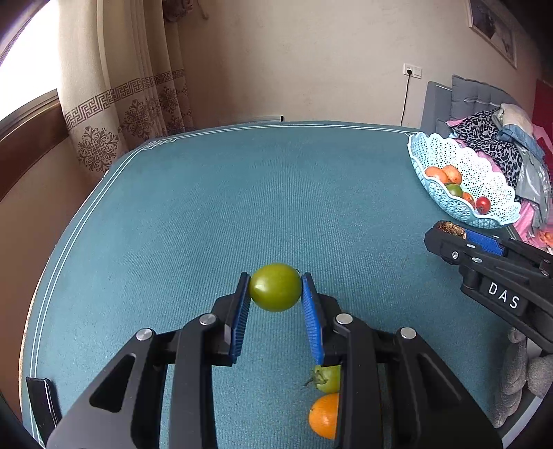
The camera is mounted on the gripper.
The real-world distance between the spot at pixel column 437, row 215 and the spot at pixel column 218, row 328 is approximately 29.2 cm.
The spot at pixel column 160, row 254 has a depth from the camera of 20.2 cm.
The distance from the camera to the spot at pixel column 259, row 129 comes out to 42.3 cm.
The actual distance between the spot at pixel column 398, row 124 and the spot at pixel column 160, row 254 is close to 175.0 cm.
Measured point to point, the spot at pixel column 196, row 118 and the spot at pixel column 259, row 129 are 107.5 cm apart.
